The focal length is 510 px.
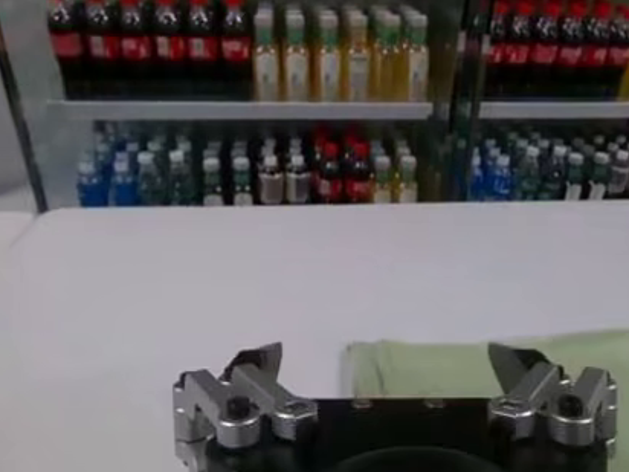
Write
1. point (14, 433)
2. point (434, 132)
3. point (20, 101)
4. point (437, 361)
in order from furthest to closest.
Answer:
point (434, 132)
point (20, 101)
point (437, 361)
point (14, 433)

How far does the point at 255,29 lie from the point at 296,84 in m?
0.149

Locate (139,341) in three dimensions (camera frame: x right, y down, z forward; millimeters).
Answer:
(-127, 77, 380)

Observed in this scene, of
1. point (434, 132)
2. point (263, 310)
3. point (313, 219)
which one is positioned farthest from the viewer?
point (434, 132)

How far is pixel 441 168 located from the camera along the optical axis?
123.4cm

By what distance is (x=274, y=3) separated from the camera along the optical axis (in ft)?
4.195

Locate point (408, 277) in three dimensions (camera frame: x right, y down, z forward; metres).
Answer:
(0.085, 0.037, 0.447)

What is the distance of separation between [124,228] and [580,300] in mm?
437

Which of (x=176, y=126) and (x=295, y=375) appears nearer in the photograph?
(x=295, y=375)

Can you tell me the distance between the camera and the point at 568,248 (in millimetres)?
492

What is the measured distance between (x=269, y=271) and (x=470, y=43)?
85.4 cm

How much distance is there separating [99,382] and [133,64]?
967mm

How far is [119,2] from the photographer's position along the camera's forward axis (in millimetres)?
1112

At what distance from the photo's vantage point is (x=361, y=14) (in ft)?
3.845

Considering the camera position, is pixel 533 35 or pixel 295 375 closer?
pixel 295 375

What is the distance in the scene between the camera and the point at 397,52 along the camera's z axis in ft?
3.897

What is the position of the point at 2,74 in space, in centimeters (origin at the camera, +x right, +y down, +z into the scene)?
(-62.4, -32.5, 105.8)

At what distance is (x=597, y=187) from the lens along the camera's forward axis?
135.4 centimetres

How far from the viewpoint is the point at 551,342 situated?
1.228ft

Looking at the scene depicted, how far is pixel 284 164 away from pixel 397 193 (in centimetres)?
30.7

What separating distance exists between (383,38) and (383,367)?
39.47 inches

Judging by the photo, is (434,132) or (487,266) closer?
(487,266)

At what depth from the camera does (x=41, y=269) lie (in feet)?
1.505
